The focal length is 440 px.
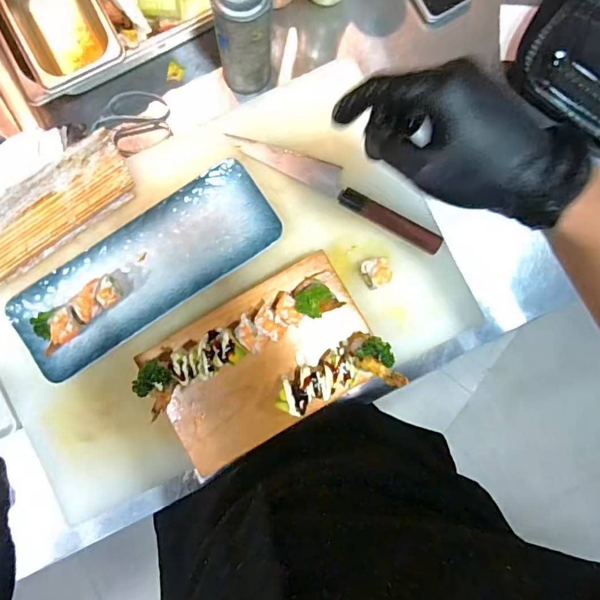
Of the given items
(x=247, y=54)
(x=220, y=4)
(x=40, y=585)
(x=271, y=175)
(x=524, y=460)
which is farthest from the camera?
(x=524, y=460)

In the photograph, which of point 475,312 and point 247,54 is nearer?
point 247,54

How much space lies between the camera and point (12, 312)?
1.692 feet

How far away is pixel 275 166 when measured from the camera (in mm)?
566

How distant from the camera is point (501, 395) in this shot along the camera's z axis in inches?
56.37

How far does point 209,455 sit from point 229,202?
30.8 centimetres

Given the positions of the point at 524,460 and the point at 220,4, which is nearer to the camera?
the point at 220,4

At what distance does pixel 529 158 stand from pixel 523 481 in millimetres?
1456

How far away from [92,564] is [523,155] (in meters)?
1.528

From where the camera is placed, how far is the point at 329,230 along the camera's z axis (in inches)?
22.55

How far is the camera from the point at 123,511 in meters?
0.571

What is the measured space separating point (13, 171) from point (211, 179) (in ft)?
0.777

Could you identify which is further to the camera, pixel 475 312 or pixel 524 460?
pixel 524 460

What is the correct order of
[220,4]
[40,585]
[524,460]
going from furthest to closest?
[524,460] → [40,585] → [220,4]

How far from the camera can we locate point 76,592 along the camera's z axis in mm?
1272

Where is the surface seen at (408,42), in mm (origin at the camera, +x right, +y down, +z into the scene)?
(142, -346, 591)

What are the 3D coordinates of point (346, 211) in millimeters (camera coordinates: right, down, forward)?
(58, -115, 570)

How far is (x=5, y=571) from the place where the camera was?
294mm

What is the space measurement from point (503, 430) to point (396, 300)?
1070mm

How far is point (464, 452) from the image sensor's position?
1464mm

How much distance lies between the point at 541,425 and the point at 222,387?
122.7 cm

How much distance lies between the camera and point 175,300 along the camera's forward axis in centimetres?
54.2

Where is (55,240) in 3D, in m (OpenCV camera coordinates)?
(-0.311, -0.076, 0.535)
